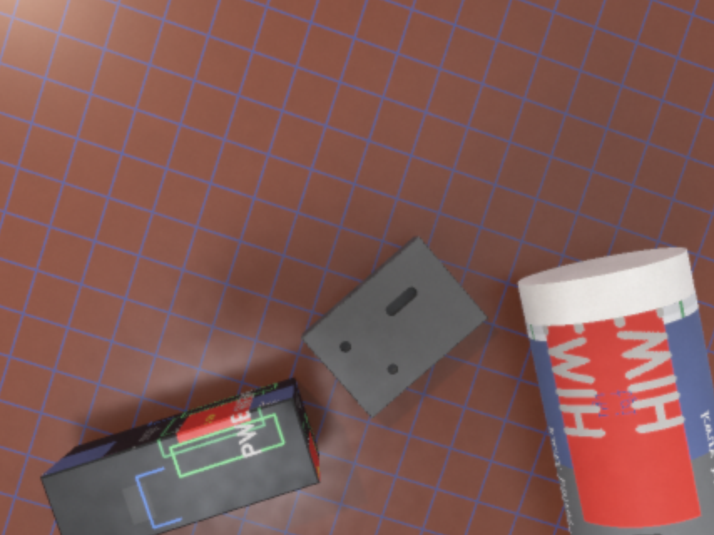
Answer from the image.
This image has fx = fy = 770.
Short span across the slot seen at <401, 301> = 0.005 m
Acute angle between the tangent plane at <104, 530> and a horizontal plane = 0°
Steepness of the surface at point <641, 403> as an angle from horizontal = 12°
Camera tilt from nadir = 4°
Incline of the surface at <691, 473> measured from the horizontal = 12°
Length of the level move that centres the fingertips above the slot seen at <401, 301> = 0.051 m
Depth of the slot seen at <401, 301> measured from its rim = 0.008 m
